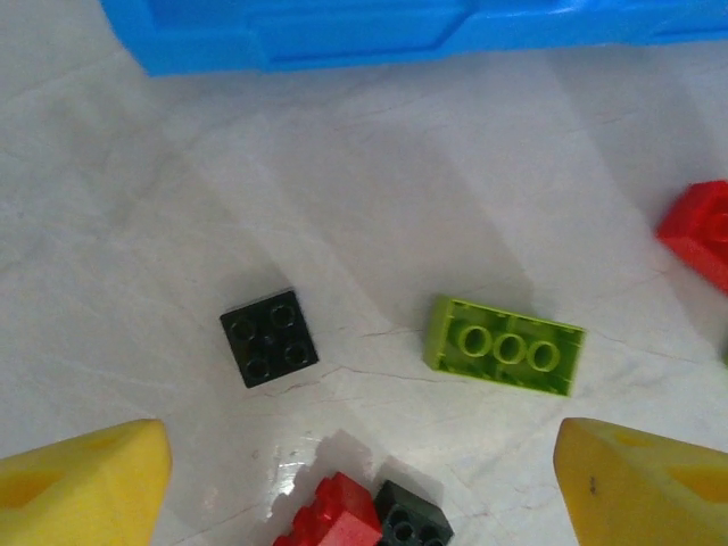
1. How far does the green brick at (481, 341) extend at its longest? (in m)
Approximately 0.065 meters.
2. How far apart, point to point, are the green brick at (481, 341) and the blue bin at (175, 36)? (in m)
Around 0.157 meters.
3. Let me know whether the green brick at (481, 341) exceeds 0.072 meters in width. Write 1 for yes and 0 for no.
0
4. Distance of the blue bin from the lens? (in m)
It's roughly 0.134 meters from the lens.
